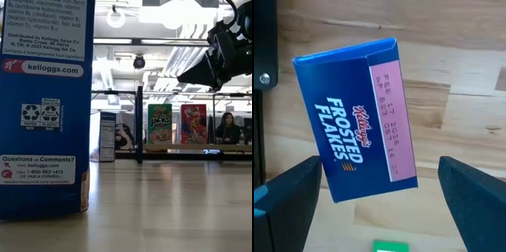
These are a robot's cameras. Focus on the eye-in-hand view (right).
### My fingers need to get to the blue cereal box near (355, 119). Left or right, up or down, forward or back, by how much each? Tell me briefly.
1.3 cm left, 2.7 cm up and 1.0 cm back to reach the blue cereal box near (355, 119).

